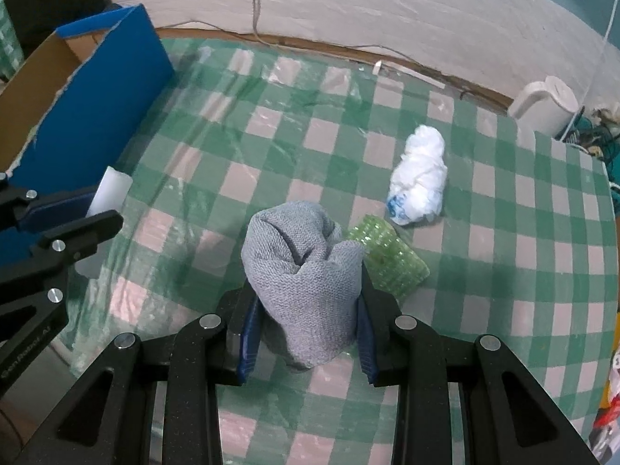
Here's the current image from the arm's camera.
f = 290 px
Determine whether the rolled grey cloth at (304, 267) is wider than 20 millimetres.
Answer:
yes
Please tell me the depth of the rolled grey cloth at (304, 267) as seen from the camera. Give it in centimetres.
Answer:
8.3 centimetres
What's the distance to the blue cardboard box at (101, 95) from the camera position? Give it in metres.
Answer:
0.214 metres
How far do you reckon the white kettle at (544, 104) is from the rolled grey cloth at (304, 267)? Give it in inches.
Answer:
30.2 inches
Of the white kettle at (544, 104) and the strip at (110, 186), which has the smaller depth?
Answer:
the strip
